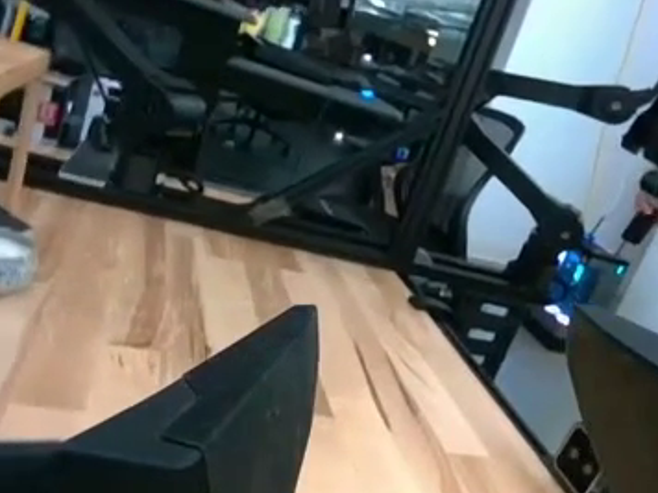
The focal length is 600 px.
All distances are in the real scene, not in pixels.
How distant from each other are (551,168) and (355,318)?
256.1cm

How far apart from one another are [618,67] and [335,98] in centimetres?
202.0

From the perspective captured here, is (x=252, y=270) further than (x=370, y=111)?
No

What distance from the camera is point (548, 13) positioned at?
253.8cm

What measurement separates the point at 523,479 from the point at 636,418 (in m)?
0.441

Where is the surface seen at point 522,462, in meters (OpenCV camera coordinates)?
(0.161, 0.180, 0.490)

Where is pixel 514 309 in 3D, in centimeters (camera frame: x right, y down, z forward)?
(27.9, 9.4, 87.9)

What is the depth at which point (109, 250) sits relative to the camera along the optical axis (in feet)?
2.006

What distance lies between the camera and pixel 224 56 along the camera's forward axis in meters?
1.082

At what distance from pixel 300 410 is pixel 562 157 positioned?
3.080m

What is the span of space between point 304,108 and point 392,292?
0.501m

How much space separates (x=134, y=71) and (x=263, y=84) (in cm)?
44.0

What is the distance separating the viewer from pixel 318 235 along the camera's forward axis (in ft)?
2.667

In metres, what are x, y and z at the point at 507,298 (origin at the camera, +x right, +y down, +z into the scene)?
(0.265, 0.076, 0.869)

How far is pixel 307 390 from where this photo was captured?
0.096m

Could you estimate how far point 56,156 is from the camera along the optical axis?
2.464ft

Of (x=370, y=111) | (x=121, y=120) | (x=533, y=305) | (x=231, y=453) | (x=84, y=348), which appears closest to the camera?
(x=231, y=453)

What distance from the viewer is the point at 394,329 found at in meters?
0.657

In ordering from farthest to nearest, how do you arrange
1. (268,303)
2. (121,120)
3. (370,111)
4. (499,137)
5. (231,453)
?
(499,137) → (370,111) → (121,120) → (268,303) → (231,453)

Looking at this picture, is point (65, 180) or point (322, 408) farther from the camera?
point (65, 180)

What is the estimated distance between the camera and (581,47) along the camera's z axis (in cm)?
255.4

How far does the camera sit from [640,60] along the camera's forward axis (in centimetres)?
255.1

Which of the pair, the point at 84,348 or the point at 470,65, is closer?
the point at 84,348
